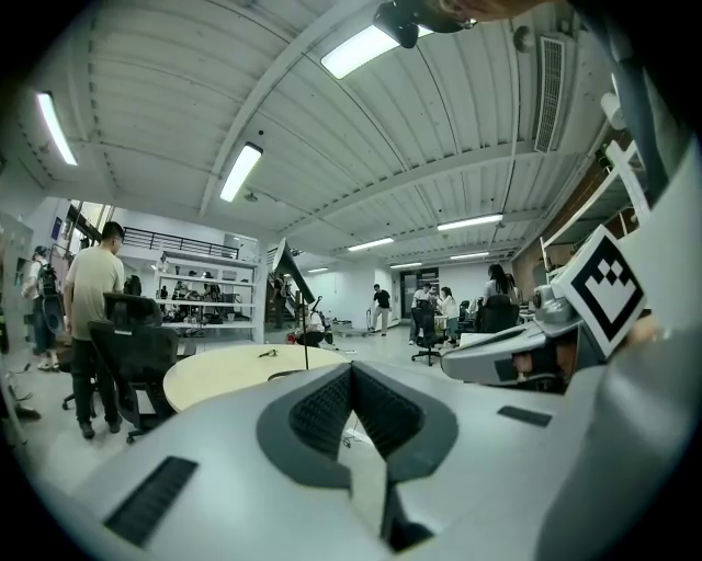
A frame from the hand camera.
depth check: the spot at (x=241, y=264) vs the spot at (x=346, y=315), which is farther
spot at (x=346, y=315)
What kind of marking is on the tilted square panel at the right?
It has a blocky black-and-white marker pattern, like a printed tracking tag.
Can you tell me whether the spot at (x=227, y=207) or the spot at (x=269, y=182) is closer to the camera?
spot at (x=269, y=182)
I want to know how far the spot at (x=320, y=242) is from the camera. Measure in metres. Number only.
5.16
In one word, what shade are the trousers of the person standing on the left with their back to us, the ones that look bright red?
Black
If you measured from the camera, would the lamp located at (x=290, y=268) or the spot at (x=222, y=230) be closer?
lamp located at (x=290, y=268)
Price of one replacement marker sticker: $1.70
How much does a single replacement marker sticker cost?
$1.70 each
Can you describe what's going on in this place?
This is a wide, fisheye view of a large, bright workshop or office with a white ribbed ceiling and strip lights. Several people are standing or sitting around the room among office chairs, shelves and equipment. A pale rounded table sits near the gripper in the foreground.
